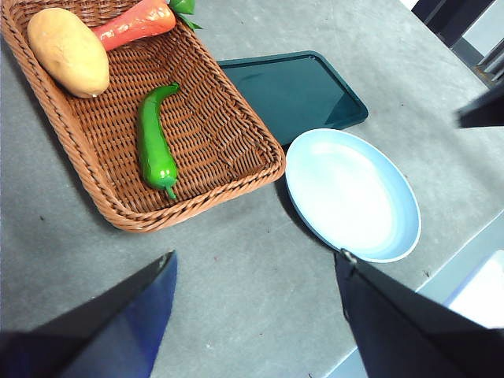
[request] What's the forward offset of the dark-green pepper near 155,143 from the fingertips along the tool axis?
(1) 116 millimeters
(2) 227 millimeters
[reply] 2
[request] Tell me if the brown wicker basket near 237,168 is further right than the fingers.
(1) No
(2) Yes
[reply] 1
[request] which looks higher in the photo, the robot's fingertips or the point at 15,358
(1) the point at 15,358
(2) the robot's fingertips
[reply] 2
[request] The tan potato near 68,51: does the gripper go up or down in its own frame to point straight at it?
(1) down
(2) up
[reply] 2
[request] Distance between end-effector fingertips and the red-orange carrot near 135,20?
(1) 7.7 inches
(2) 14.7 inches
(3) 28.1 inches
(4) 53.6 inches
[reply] 2
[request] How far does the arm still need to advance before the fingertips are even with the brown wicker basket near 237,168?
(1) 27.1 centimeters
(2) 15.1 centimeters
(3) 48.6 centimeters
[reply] 1
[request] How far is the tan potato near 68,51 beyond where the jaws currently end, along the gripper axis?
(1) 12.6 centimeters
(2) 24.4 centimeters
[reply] 2
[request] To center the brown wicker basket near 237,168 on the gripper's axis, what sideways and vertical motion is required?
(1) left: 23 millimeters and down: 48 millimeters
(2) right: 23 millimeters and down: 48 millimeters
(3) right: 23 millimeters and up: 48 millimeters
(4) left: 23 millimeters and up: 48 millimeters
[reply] 1
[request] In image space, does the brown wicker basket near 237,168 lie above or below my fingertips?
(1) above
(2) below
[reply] 1
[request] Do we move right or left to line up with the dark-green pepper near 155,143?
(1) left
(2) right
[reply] 1
